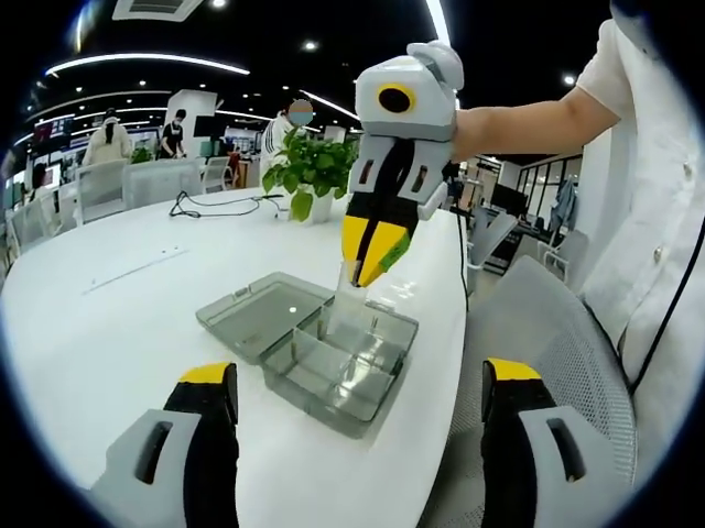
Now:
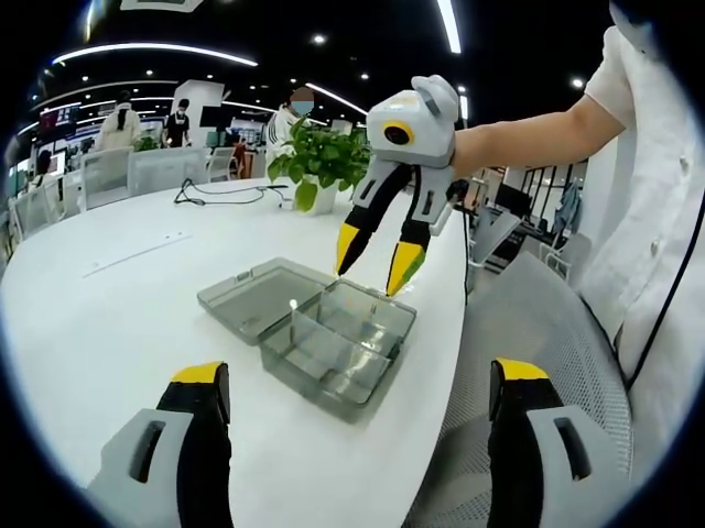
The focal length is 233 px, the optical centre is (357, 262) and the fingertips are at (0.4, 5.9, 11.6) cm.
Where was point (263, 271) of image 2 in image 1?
[261, 286]
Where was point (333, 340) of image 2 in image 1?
[335, 356]
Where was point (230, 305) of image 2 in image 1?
[230, 323]
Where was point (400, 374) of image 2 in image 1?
[403, 388]
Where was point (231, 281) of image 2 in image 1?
[230, 298]
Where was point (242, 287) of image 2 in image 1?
[241, 304]
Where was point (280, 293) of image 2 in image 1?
[279, 309]
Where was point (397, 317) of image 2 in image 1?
[398, 329]
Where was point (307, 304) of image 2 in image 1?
[308, 320]
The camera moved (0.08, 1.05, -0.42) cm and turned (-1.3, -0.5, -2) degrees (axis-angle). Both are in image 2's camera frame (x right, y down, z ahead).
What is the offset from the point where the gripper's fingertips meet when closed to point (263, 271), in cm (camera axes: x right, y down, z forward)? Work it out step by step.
Match in image 1: (261, 286)
Lens distortion: small
With the camera's turn undone = (261, 286) rotated by (1.3, 0.5, 2) degrees = (263, 277)
Parallax in y = 277 - 271 = 6 px, too small to triangulate
Estimated depth ≈ 32.9 cm
Right of the camera ≈ -14.0 cm
Down from the camera ≈ 1.3 cm
Offset = (right, down, depth) - fingertips = (-14.0, 1.3, 32.9) - (0.4, 5.9, 11.6) = (-14.4, -4.6, 21.3) cm
Between the fingers? no
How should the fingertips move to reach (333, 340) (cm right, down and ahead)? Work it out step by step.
Match in image 1: (335, 356)
Lens distortion: too large to triangulate
Estimated depth ≈ 21.9 cm
Right of the camera ≈ -2.4 cm
Down from the camera ≈ 7.7 cm
Offset = (right, down, depth) - fingertips = (-2.4, 7.7, 21.9) - (0.4, 5.9, 11.6) = (-2.8, 1.8, 10.3) cm
Between the fingers? no
